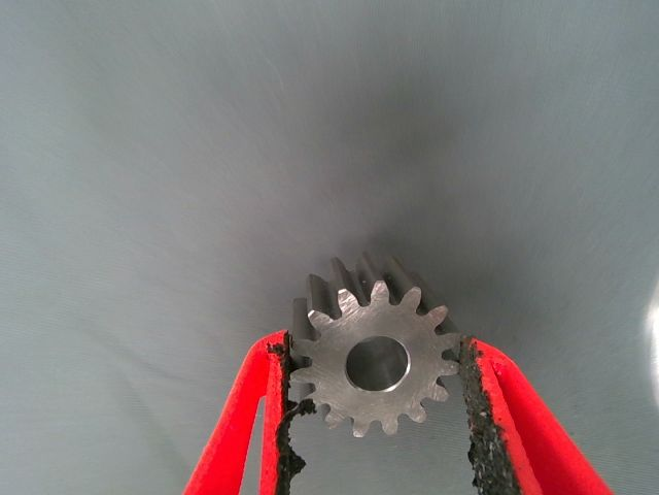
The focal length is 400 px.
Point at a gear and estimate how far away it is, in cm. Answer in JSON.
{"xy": [376, 350], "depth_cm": 10.2}
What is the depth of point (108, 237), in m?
0.138
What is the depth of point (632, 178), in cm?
13.1
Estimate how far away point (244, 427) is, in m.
0.073
